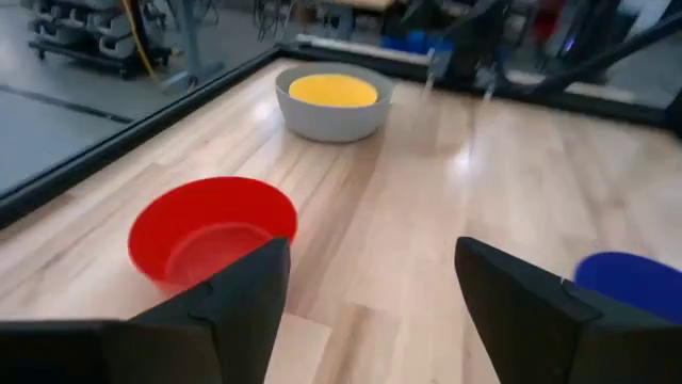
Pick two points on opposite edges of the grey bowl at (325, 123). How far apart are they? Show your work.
Real size: about 13.7 cm
Opposite edges: (279, 102), (389, 102)
Apparent size = 389 - 279 = 110 px
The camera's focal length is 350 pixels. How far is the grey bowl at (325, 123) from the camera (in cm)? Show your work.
Depth = focal length * real size / apparent size = 350 * 13.7 / 110 = 43.6 cm
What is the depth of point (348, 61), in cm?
69.1
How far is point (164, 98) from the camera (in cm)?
239.6
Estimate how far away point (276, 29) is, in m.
3.17
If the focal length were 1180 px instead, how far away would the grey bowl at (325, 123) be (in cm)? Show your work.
Depth = focal length * real size / apparent size = 1180 * 13.7 / 110 = 147.0 cm
